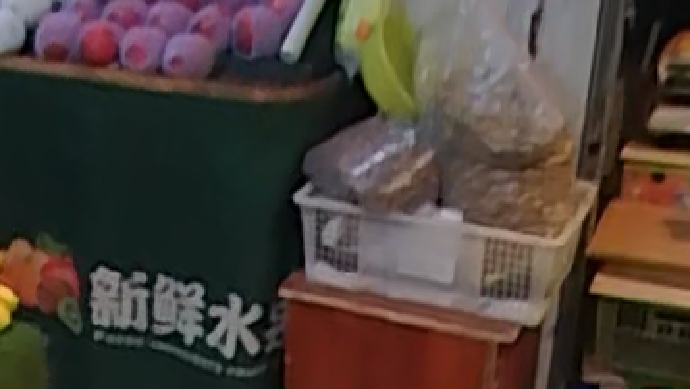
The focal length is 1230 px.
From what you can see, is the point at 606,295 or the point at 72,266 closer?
the point at 606,295

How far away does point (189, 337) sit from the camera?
252.3 centimetres

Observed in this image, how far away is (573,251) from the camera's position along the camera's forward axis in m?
2.08

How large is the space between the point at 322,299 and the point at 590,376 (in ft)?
1.75

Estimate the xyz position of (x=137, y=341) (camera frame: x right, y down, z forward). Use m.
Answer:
(-0.439, 0.312, 2.585)

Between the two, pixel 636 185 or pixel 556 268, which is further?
pixel 636 185

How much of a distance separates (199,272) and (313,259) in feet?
0.96

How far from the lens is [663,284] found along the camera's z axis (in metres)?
2.24

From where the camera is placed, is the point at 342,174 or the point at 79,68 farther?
the point at 79,68

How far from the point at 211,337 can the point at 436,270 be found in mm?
582

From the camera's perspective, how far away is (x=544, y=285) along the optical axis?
199.1 centimetres

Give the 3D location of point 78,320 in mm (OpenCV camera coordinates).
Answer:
(-583, 276, 2661)

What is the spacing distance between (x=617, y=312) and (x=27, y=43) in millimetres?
1462

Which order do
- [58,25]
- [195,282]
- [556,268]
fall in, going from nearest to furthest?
[556,268]
[195,282]
[58,25]

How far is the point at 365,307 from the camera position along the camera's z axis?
2184 millimetres

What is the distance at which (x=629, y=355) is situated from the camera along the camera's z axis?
2308 millimetres

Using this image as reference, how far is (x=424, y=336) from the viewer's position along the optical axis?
2152 millimetres

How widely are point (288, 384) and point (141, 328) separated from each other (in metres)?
0.34

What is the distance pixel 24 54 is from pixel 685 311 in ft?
5.01

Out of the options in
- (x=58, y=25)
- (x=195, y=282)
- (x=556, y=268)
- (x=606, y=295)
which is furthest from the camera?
(x=58, y=25)

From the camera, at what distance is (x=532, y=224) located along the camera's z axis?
6.845ft

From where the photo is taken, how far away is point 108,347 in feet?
8.63

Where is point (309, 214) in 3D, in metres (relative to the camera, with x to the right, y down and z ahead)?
(-0.069, 0.039, 2.374)
